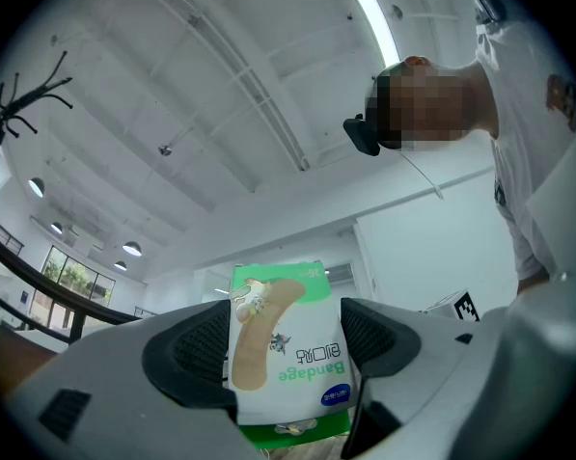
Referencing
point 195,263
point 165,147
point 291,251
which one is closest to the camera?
point 165,147

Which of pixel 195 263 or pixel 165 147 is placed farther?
pixel 195 263

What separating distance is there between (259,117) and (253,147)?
66.6 cm

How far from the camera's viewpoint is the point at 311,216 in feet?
7.636

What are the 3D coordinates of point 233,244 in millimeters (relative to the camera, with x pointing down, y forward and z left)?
(305, 2959, 1141)

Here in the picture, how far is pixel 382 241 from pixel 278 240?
5.166 ft

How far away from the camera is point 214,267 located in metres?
4.566

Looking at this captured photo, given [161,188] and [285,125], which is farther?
[161,188]

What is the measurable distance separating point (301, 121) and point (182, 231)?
18.110 feet

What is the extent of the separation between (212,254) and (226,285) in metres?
2.259

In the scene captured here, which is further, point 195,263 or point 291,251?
point 291,251

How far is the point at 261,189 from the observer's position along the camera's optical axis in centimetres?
354.6

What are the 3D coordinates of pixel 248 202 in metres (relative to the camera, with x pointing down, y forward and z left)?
(-0.704, 3.546, 0.989)

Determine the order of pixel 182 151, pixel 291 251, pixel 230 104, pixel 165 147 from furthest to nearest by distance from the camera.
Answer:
pixel 291 251 > pixel 182 151 > pixel 230 104 > pixel 165 147

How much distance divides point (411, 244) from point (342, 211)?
101.4 cm

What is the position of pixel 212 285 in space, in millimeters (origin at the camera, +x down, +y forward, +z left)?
(1904, 4443, 2556)

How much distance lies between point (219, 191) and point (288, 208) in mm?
2416

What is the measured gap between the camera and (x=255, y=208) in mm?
3228

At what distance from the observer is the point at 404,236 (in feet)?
4.921

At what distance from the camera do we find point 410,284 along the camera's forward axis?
1.245m

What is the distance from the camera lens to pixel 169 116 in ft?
6.724

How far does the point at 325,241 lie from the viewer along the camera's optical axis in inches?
182.41

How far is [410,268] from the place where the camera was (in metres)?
1.314
